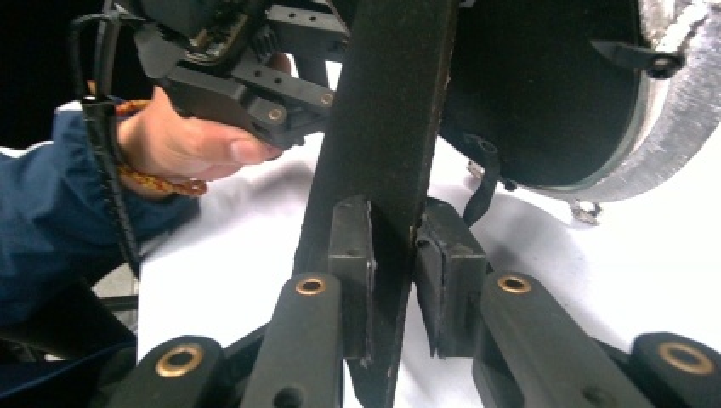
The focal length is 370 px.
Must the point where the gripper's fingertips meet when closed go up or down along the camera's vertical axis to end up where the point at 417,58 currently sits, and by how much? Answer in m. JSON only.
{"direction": "up", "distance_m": 0.043}

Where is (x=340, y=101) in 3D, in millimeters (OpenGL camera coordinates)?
(-6, 31, -113)

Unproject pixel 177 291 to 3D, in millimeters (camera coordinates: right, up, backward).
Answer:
(-125, -60, -252)

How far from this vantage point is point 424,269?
84 mm

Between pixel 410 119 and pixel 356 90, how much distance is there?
0.022m

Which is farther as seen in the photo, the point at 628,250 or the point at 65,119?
the point at 65,119

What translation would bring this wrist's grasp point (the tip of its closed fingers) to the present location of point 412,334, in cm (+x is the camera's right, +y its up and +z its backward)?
(1.4, -5.1, -5.0)

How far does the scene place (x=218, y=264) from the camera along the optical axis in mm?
252

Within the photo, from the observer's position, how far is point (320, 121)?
0.539 ft

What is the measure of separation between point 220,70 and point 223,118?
0.070 ft

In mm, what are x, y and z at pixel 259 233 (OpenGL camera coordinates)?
(-69, -21, -255)

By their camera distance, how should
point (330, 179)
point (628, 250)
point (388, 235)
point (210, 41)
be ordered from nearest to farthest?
point (388, 235)
point (330, 179)
point (628, 250)
point (210, 41)

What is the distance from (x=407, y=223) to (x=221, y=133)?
0.124 meters

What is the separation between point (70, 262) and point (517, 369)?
13.52 inches

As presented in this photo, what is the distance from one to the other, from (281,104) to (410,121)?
0.088m

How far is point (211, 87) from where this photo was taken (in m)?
0.158

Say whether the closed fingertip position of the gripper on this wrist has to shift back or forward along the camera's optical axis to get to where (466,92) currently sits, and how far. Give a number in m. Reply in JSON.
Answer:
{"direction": "forward", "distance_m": 0.038}

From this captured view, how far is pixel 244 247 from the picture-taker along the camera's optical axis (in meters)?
0.253

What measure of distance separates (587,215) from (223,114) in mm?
171

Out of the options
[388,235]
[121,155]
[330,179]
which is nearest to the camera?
[388,235]

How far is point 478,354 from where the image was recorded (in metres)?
0.072

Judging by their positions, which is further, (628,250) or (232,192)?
(232,192)

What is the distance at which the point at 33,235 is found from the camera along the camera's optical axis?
0.266 m

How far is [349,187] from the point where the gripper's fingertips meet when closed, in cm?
1.7

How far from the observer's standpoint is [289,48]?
0.192 metres

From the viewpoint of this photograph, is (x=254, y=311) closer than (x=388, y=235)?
No

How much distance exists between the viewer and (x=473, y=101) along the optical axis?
14.9 centimetres
